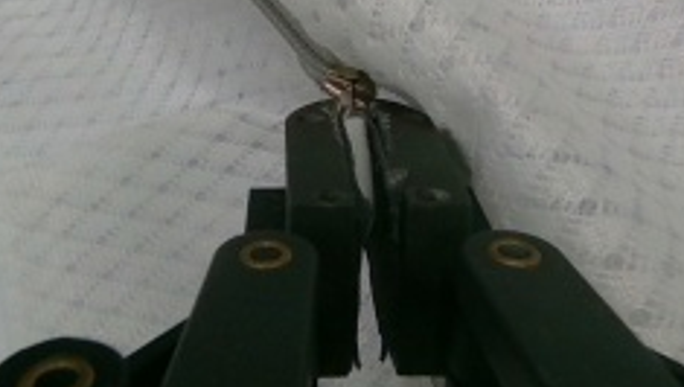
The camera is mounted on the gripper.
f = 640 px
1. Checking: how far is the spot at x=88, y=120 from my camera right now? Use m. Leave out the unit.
0.135
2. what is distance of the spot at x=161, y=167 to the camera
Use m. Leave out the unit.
0.123
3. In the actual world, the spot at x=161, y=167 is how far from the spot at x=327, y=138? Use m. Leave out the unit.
0.048
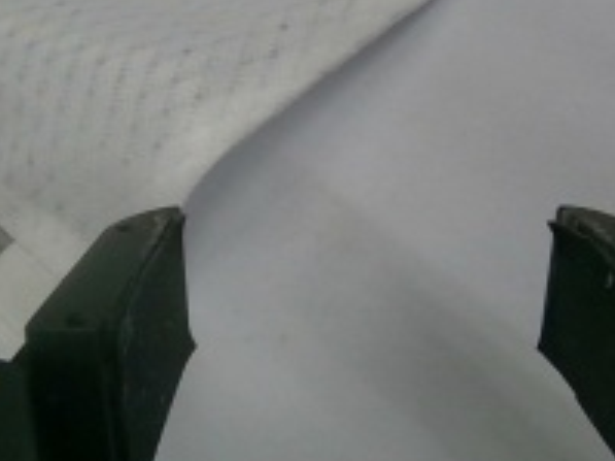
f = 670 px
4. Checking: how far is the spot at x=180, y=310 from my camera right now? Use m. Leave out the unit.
0.098
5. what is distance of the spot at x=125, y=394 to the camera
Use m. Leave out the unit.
0.071
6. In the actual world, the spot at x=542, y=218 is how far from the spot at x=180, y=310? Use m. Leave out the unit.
0.088
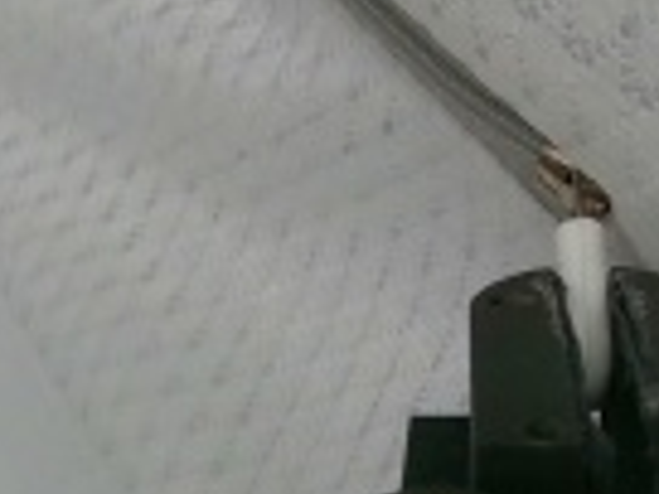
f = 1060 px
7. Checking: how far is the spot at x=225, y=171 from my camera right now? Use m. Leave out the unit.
0.157
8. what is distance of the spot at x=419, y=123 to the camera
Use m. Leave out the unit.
0.145
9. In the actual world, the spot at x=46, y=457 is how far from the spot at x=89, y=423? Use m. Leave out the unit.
0.008
